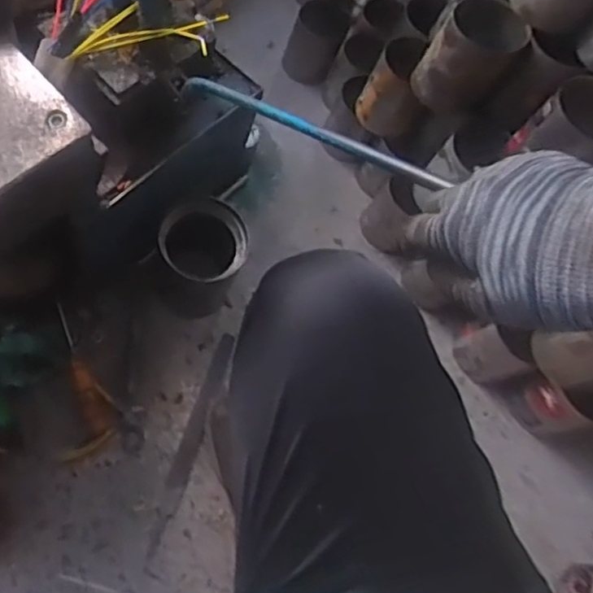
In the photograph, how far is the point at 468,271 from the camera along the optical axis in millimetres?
395

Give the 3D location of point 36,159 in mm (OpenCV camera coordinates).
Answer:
(-232, -121, 520)

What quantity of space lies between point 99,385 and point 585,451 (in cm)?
67.0

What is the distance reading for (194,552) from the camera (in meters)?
0.887

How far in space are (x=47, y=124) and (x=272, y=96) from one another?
0.719 m

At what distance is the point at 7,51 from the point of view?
0.546m

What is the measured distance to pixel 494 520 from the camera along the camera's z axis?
587 millimetres

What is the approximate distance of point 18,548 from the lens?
2.712ft

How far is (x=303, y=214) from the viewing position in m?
1.076

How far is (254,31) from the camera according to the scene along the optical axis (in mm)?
1178

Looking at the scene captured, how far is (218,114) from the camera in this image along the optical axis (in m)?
0.802

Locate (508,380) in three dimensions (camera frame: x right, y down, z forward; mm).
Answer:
(268, 92, 1000)

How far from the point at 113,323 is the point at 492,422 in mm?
552

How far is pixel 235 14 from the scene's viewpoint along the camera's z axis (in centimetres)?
117.8

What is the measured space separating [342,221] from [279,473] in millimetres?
624

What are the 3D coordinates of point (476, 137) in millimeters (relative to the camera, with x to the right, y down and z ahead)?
(228, -223, 895)
